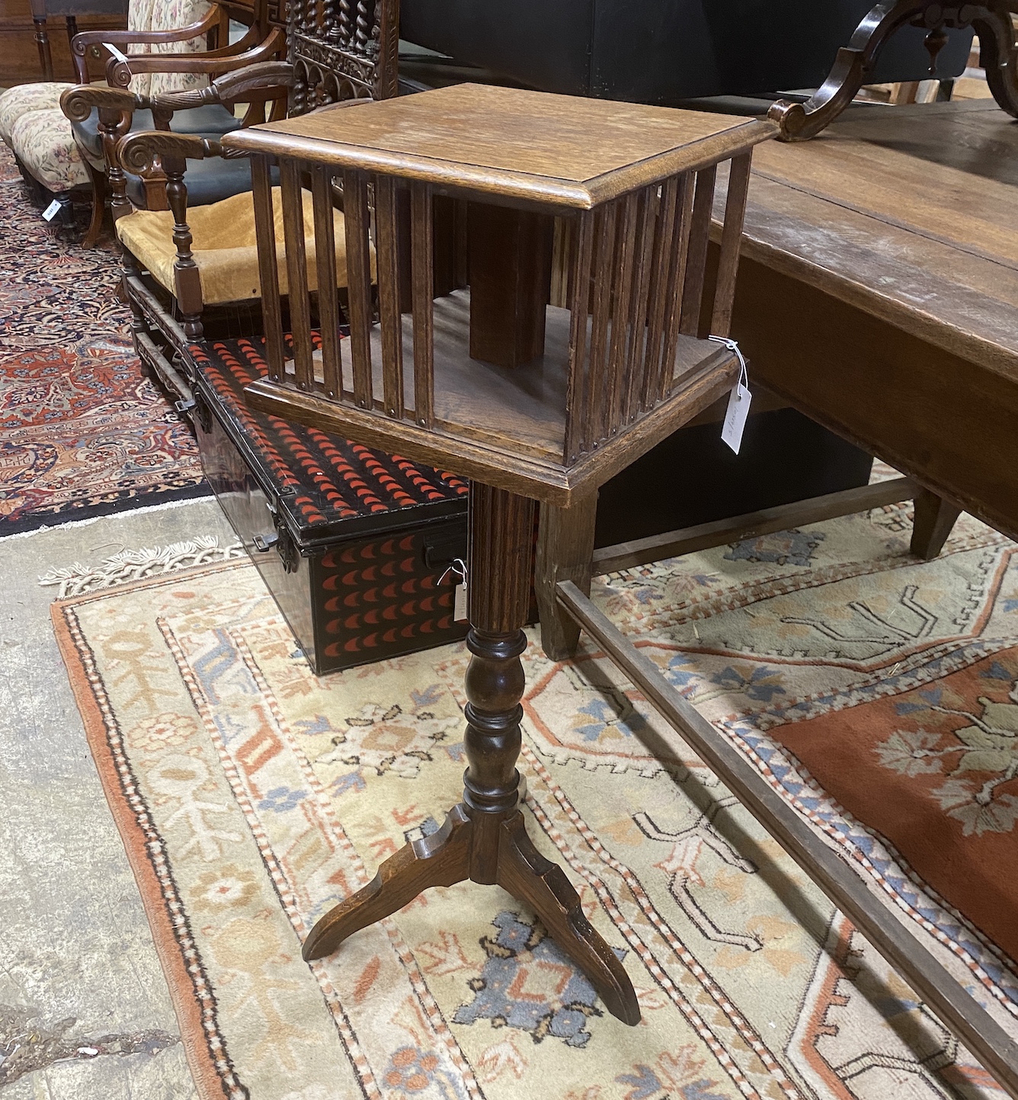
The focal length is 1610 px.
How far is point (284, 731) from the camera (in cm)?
248.6
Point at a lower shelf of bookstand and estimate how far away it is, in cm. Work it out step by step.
Location: (496, 389)
Edges: (248, 392), (734, 380)
Span in pixels = sqrt((734 - 248)**2 + (392 - 380)**2) = 486 px
True span ~ 46.9 cm
Depth = focal length * true span / span in pixels = 1610 * 46.9 / 486 = 155.4 cm
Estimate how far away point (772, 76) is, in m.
2.512
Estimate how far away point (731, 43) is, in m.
2.430
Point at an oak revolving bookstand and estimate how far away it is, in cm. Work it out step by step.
Location: (500, 375)
Edges: (487, 877), (507, 91)
Span in pixels = sqrt((507 - 487)**2 + (877 - 91)**2) = 786 px
True span ~ 73.9 cm
Depth = focal length * true span / span in pixels = 1610 * 73.9 / 786 = 151.4 cm
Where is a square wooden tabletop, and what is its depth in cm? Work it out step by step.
Location: (513, 141)
Edges: (228, 136), (769, 136)
Span in pixels = 769 - 228 = 541 px
True span ~ 48.5 cm
Depth = focal length * true span / span in pixels = 1610 * 48.5 / 541 = 144.3 cm
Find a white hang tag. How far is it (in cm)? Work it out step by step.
Location: (735, 399)
Edges: (734, 340), (737, 453)
Span in pixels = sqrt((737 - 734)**2 + (453 - 340)**2) = 113 px
True span ~ 12.2 cm
Depth = focal length * true span / span in pixels = 1610 * 12.2 / 113 = 173.8 cm
